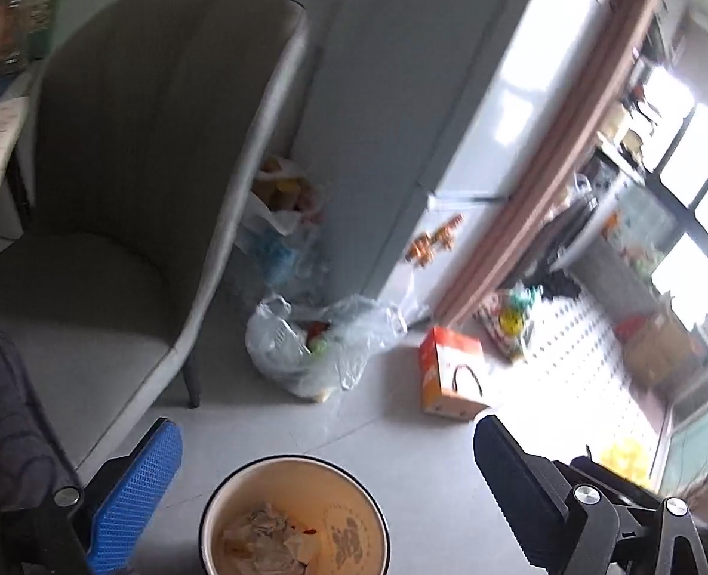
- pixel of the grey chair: (134, 204)
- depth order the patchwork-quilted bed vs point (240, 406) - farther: Not in this picture.
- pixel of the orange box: (452, 376)
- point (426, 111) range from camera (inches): 28.3
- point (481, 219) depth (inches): 39.6
